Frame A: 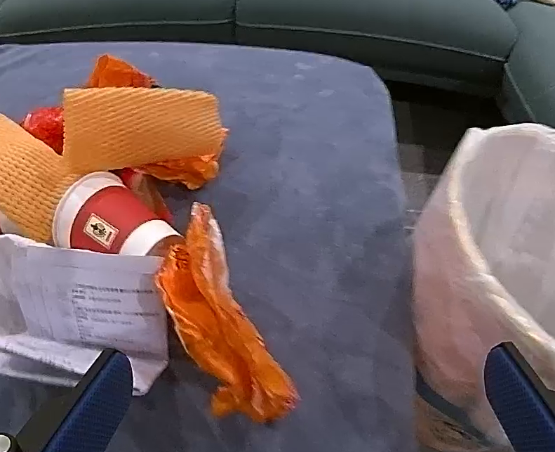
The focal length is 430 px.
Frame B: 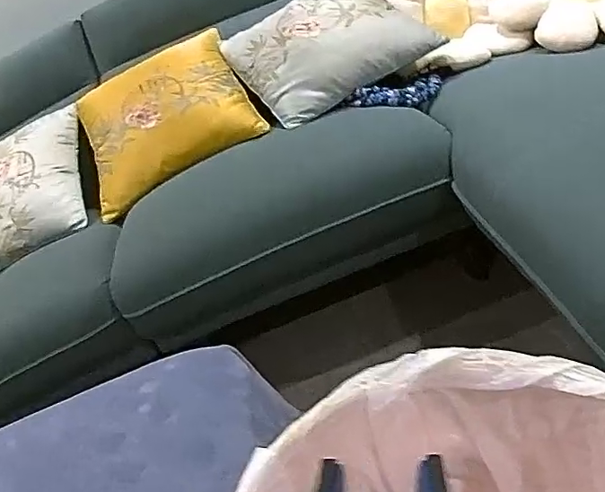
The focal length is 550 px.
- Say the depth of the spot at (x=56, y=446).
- 53.4 centimeters
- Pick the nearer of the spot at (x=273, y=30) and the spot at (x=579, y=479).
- The spot at (x=579, y=479)
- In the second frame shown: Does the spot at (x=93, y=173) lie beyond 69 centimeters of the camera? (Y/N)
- Y
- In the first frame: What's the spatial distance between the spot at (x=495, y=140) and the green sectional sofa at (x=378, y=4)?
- 74.4 centimeters
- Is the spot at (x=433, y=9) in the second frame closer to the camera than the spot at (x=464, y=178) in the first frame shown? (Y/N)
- N
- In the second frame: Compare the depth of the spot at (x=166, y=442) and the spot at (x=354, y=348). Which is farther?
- The spot at (x=354, y=348)
